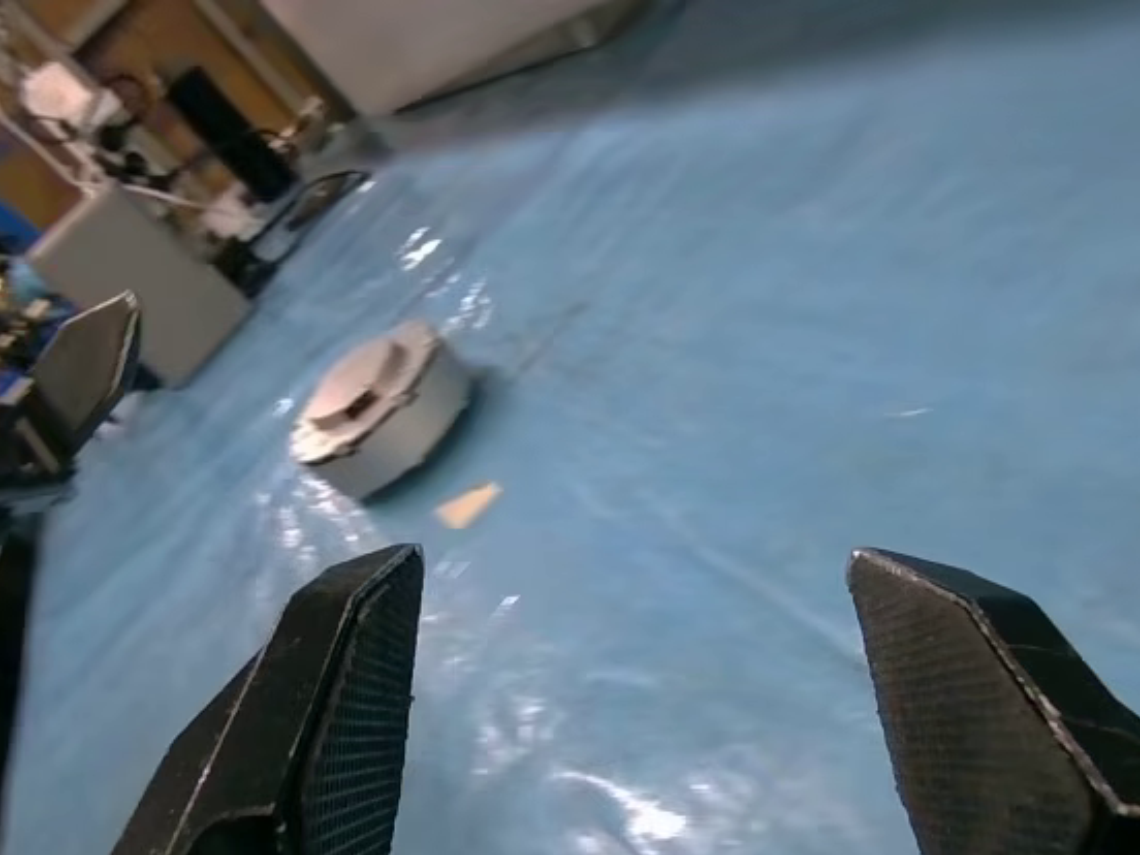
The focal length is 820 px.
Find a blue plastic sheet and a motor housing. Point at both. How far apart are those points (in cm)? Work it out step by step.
Blue plastic sheet: pixel (761, 395), depth ≈ 25.5 cm
Motor housing: pixel (383, 414), depth ≈ 32.9 cm
Gap in the image plane ≈ 13.3 cm
Depth gap = 32.9 − 25.5 = 7.4 cm
Straight-line distance = √(gap in the image plane² + depth gap²) = √(13.3² + 7.4²) = 15.2 cm
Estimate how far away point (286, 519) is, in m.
0.429
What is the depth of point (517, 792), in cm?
22.1
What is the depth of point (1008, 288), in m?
0.221
